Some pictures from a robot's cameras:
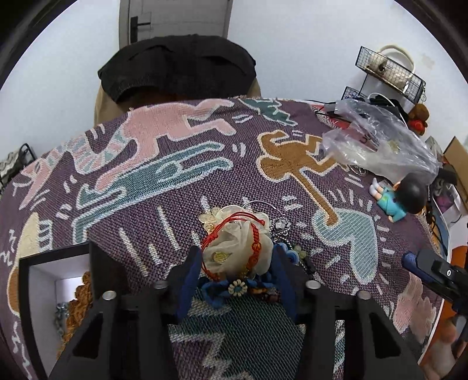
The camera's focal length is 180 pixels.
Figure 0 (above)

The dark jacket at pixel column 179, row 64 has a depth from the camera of 37.7 centimetres.
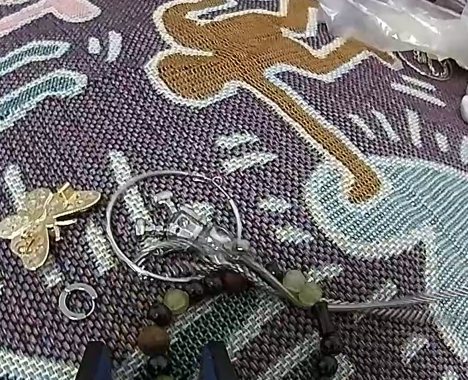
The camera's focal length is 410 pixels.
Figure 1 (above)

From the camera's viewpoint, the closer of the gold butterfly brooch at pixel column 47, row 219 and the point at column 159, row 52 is the gold butterfly brooch at pixel column 47, row 219.
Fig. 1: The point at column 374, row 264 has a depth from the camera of 15.9 centimetres.
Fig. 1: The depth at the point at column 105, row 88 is 19.6 centimetres.
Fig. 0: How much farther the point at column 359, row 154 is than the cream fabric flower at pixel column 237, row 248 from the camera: 11.0 centimetres.
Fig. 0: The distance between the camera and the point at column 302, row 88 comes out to 80.6 centimetres.
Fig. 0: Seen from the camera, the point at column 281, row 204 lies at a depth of 20.6 centimetres.
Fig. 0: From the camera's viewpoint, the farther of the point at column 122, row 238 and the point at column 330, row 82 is the point at column 330, row 82.
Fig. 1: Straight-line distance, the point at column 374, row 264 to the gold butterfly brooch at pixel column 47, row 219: 13.0 centimetres.
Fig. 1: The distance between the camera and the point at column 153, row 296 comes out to 13.4 centimetres.
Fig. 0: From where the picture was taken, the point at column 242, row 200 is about 20.2 centimetres away.
